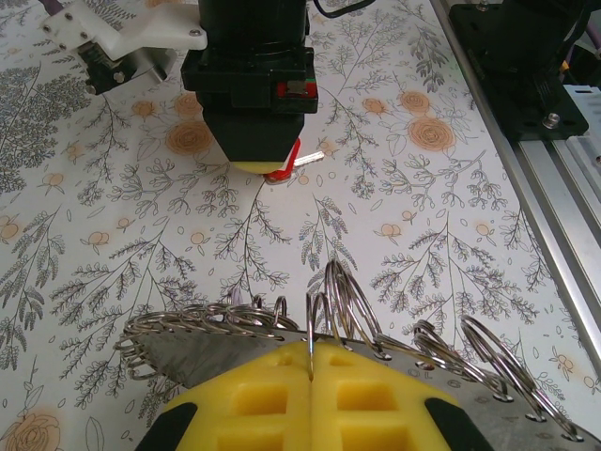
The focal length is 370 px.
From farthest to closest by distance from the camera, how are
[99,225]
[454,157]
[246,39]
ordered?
[454,157], [99,225], [246,39]

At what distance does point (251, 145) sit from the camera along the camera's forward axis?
229 millimetres

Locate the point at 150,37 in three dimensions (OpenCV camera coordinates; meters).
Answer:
(-0.076, -0.094, 0.180)

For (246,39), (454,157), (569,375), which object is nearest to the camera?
(246,39)

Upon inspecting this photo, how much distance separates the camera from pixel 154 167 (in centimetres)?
28.3

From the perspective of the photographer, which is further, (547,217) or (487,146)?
(487,146)

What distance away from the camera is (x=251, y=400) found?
0.073 meters

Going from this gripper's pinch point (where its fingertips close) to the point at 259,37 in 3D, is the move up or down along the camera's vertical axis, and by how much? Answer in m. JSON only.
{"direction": "up", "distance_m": 0.128}

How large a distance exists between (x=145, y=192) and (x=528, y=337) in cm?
27.7

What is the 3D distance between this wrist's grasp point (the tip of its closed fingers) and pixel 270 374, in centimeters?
2.2

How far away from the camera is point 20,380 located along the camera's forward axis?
20.2cm

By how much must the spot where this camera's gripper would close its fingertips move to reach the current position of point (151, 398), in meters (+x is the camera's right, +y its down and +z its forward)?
(-0.085, 0.060, 0.105)

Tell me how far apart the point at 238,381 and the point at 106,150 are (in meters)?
0.278

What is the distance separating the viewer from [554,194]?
0.283m

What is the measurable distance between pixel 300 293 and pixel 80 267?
0.145m

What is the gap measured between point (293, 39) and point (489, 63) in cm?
24.7

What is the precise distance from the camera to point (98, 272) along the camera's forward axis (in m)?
0.237

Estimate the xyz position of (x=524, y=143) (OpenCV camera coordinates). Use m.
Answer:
(0.190, -0.071, 0.311)

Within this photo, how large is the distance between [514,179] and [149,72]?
0.893 ft

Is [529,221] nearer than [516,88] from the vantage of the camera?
Yes

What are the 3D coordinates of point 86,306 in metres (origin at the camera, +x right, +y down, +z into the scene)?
(-0.134, 0.050, 0.225)

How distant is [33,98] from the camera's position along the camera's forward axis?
1.048ft

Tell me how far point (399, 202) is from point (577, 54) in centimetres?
28.8

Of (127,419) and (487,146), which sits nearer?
(127,419)

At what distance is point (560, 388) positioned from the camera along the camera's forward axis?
0.209 meters

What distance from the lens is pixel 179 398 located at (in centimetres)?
6.6

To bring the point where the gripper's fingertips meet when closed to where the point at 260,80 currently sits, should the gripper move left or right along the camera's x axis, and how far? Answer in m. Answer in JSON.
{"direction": "left", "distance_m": 0.023}
